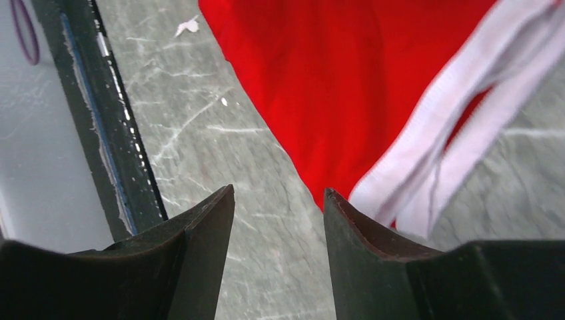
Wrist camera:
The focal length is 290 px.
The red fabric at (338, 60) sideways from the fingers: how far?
1.5 in to the right, approximately.

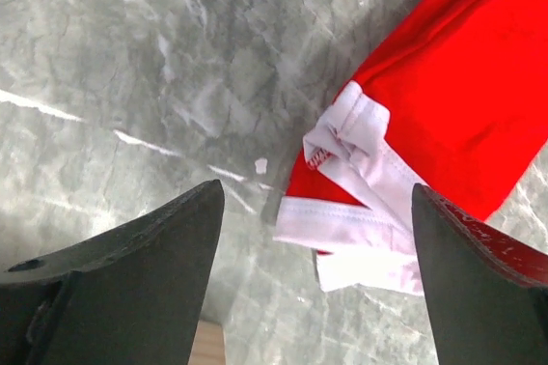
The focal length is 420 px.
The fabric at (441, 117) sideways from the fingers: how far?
2.2 in to the right, approximately.

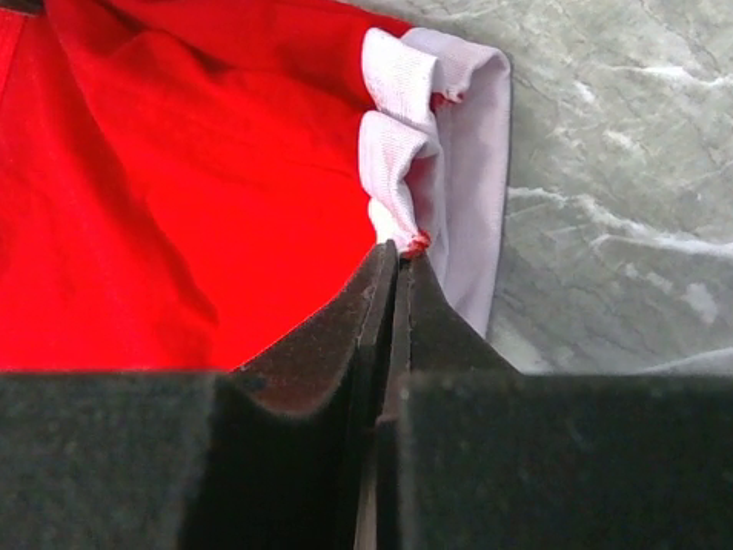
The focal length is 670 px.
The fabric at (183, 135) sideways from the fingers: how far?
2.3 in to the left, approximately.

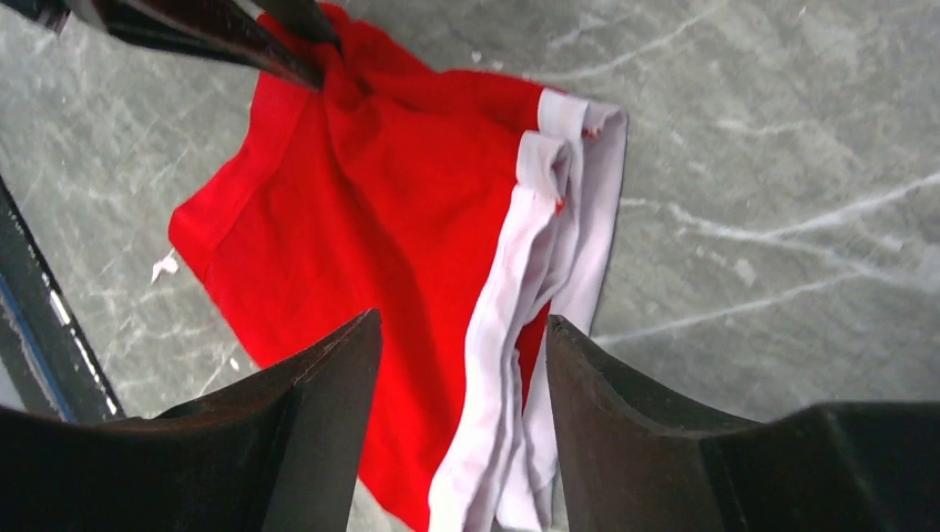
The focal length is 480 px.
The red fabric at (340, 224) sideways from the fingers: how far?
2.3 in to the left, approximately.

